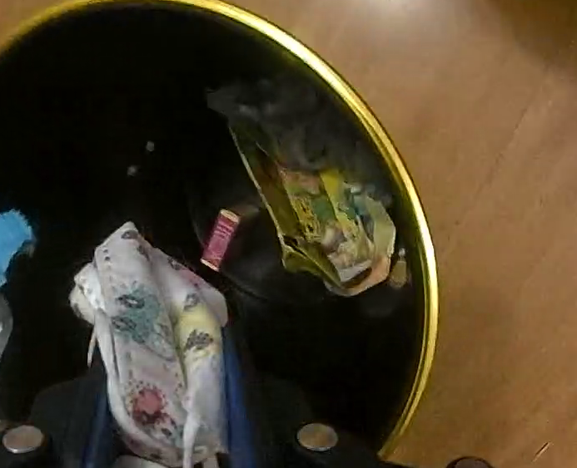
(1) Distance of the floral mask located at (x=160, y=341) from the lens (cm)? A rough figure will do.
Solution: 11 cm
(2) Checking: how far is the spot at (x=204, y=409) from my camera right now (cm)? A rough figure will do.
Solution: 10 cm
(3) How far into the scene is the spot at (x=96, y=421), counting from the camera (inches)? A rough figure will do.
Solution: 3 in
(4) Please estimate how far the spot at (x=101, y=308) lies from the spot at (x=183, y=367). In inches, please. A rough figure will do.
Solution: 1 in
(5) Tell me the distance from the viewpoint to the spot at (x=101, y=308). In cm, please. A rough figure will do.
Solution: 11 cm
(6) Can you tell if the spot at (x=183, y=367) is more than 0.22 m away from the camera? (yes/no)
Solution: no
